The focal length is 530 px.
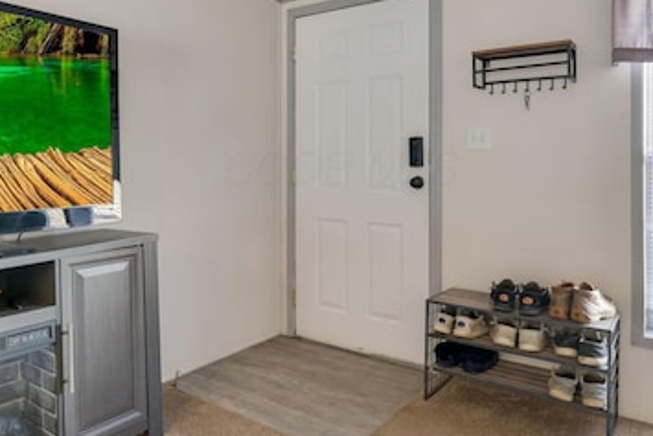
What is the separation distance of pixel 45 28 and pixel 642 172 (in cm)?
255

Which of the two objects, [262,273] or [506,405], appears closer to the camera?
[506,405]

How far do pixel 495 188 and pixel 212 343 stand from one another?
1.78 m

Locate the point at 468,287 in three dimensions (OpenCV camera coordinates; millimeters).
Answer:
(743, 355, 2818)

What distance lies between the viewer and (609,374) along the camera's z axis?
218cm

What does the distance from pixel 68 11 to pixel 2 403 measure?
1651 millimetres

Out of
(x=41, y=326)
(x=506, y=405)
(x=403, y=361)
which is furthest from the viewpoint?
(x=403, y=361)

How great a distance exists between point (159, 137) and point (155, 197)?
1.01ft

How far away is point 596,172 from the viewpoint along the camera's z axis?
2.39m

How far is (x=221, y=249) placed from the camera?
123 inches

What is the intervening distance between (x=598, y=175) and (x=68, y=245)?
2240 mm

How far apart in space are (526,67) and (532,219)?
2.45 ft

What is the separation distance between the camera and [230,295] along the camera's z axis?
10.5ft

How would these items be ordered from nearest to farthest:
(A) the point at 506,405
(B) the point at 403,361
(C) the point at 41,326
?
(C) the point at 41,326 < (A) the point at 506,405 < (B) the point at 403,361

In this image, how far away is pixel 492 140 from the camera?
105 inches

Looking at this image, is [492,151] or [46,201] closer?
[46,201]

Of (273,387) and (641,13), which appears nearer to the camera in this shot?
(641,13)

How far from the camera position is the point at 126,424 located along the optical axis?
86.8 inches

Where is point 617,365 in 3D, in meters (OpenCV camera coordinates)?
(1.29, 0.64, 2.40)

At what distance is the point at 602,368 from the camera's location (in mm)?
2186

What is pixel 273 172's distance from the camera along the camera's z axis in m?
3.45

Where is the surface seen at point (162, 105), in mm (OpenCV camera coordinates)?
(-832, -579, 2696)

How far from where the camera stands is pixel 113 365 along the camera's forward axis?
216cm
